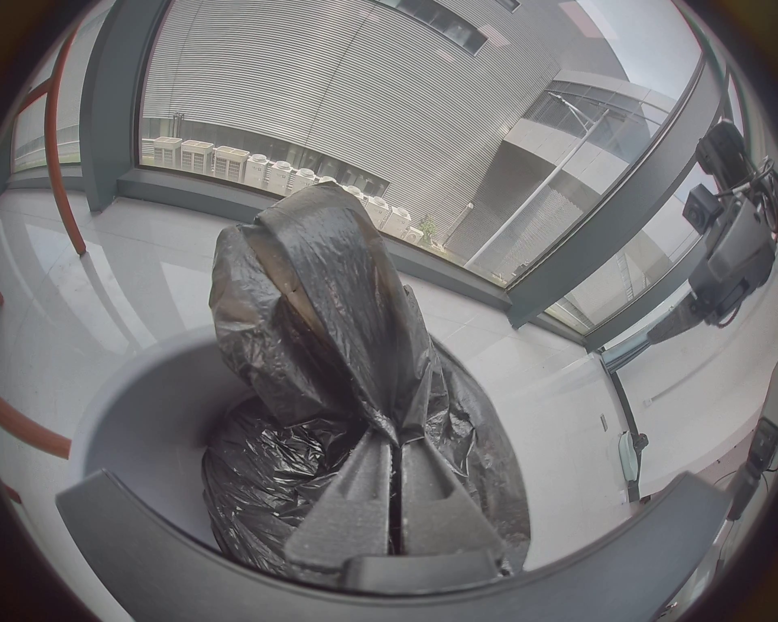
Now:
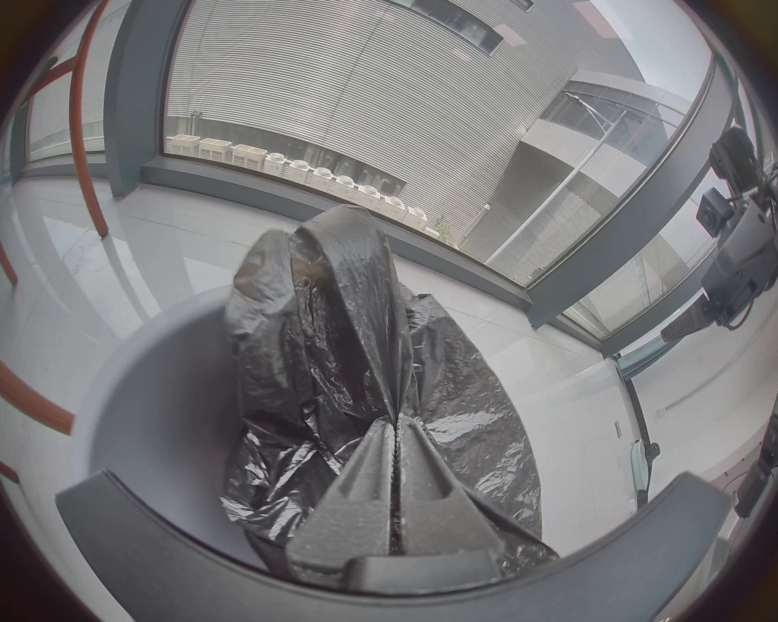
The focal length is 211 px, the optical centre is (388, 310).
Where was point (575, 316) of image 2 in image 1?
[557, 312]
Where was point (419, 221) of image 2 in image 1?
[402, 221]
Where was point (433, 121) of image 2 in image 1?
[415, 121]
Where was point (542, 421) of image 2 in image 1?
[524, 417]
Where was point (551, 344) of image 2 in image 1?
[532, 343]
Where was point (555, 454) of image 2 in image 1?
[537, 449]
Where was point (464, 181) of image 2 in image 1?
[447, 181]
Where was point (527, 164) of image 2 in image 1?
[510, 163]
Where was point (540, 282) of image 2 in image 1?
[521, 281]
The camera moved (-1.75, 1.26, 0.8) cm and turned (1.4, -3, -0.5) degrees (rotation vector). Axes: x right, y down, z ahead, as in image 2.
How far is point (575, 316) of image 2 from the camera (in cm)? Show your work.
Same point in image 1: (557, 312)
Lens distortion: too large to triangulate
Depth by eye ≈ 106.1 cm
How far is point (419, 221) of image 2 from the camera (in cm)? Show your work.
Same point in image 1: (402, 221)
Lens distortion: small
Without the rotation = (402, 221) rotated by (-1.4, 3, 0.5) degrees = (414, 227)
Shift in y = 227 − 221 = 6 px, too small to triangulate
Depth by eye ≈ 59.4 cm
